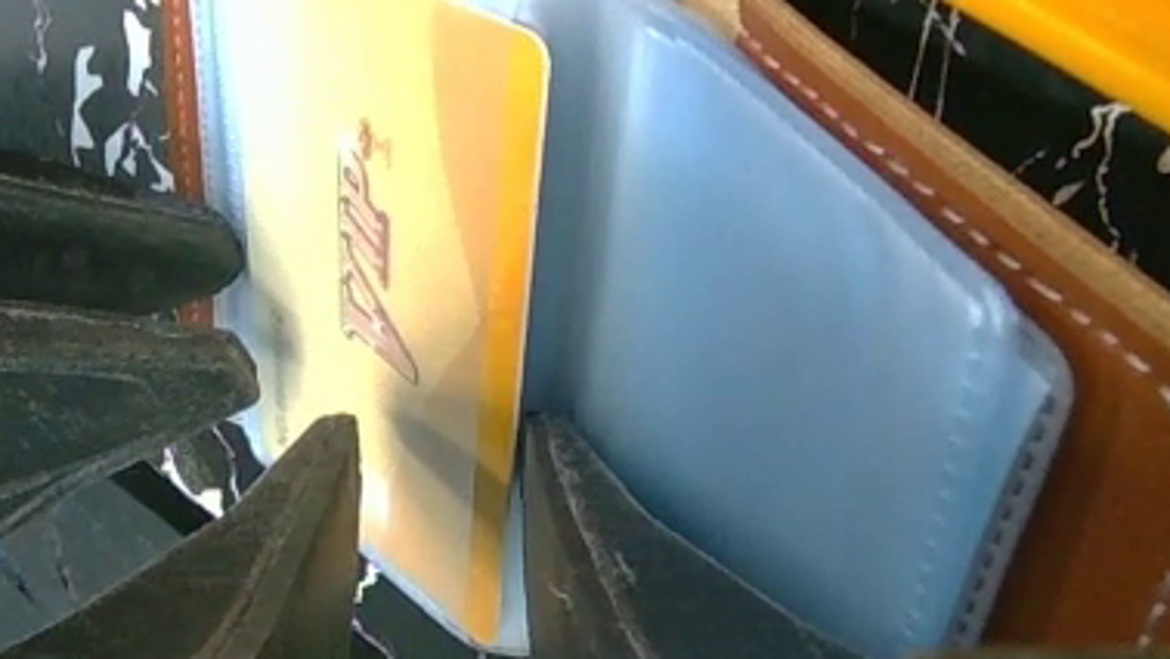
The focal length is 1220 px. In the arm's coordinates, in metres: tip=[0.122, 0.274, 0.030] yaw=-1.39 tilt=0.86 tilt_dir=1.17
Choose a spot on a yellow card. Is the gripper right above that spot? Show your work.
Yellow card: at (391, 162)
Going straight down, the gripper lands at: (463, 432)
Error right in the picture ≈ -0.011 m
Error up in the picture ≈ 0.033 m
Picture right, in the arm's axes = (cos(yaw), sin(yaw)) = (cos(-1.39), sin(-1.39)) = (0.180, -0.984)
Picture up, in the arm's axes = (-sin(yaw), cos(yaw)) = (0.984, 0.180)
Move = error right × picture right + error up × picture up = -0.011 × (0.180, -0.984) + 0.033 × (0.984, 0.180) = (0.030, 0.017) m
Goal = tip + move = (0.122, 0.274) + (0.030, 0.017) = (0.152, 0.291) m
Length of the move = √(0.030² + 0.017²) = 0.034 m
Lined up (within 0.02 m)? 0.034 ≥ 0.02, so no
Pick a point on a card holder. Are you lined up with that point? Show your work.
Card holder: at (815, 388)
Going straight down, the gripper lands at: (463, 432)
Error right in the picture ≈ 0.046 m
Error up in the picture ≈ 0.026 m
Picture right, in the arm's axes = (cos(yaw), sin(yaw)) = (cos(-1.39), sin(-1.39)) = (0.180, -0.984)
Picture up, in the arm's axes = (-sin(yaw), cos(yaw)) = (0.984, 0.180)
Move = error right × picture right + error up × picture up = 0.046 × (0.180, -0.984) + 0.026 × (0.984, 0.180) = (0.034, -0.041) m
Goal = tip + move = (0.122, 0.274) + (0.034, -0.041) = (0.156, 0.233) m
Length of the move = √(0.034² + (-0.041)²) = 0.053 m
Lined up (within 0.02 m)? 0.053 ≥ 0.02, so no
